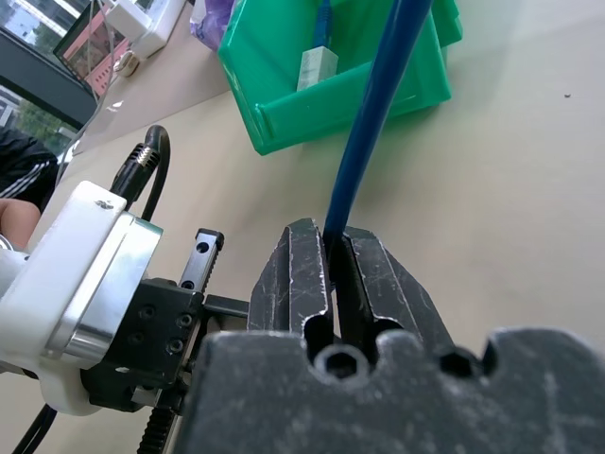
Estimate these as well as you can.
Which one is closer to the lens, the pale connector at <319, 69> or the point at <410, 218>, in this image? point at <410, 218>
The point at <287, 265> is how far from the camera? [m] 0.077
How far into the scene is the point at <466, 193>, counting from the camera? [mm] 173
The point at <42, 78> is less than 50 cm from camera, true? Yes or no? No
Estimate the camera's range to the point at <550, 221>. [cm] 14.5
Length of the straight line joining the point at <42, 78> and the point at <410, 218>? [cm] 133.3
